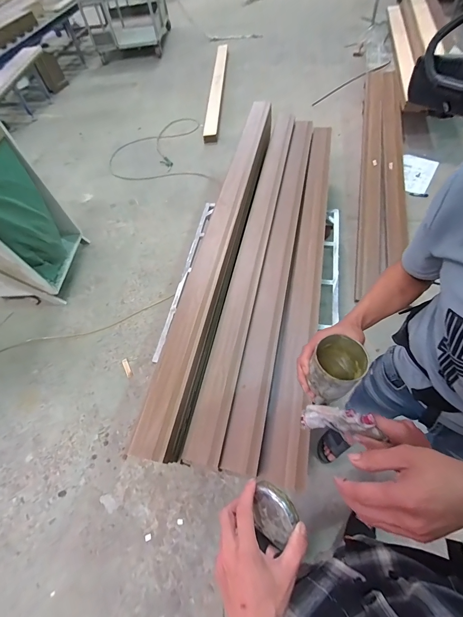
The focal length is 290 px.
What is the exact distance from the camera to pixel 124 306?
74.18 inches

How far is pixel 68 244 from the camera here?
2020 mm

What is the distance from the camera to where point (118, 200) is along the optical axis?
2406 millimetres

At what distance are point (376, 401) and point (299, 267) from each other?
30.48 inches

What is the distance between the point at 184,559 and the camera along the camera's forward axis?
1.181 m

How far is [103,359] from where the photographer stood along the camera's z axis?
1.692m

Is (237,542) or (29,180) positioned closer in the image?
(237,542)

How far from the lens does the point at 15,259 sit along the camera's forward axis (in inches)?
62.73

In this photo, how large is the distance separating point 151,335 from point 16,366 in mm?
752

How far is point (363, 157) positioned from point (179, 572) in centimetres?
264.5

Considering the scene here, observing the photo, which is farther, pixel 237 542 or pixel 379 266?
pixel 379 266

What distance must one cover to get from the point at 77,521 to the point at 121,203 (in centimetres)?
210.7

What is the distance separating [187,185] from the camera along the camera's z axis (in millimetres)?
2474

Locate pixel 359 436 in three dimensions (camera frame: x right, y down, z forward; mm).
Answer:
(205, 204, 470)

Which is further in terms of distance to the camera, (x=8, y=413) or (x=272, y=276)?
(x=8, y=413)

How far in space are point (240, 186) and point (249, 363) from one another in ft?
3.003

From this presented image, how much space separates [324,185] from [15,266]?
1.788m

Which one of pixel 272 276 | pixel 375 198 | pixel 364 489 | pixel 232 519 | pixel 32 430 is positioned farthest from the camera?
pixel 375 198

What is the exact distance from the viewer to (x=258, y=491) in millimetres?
396

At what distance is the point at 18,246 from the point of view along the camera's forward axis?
161.4cm

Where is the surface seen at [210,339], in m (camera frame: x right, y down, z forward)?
(-0.086, 0.124, 1.184)

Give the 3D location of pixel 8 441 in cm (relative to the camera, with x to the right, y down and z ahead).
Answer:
(-110.9, 65.9, 146.3)

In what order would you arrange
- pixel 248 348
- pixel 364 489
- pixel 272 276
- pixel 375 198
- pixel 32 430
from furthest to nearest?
pixel 375 198 → pixel 32 430 → pixel 272 276 → pixel 248 348 → pixel 364 489
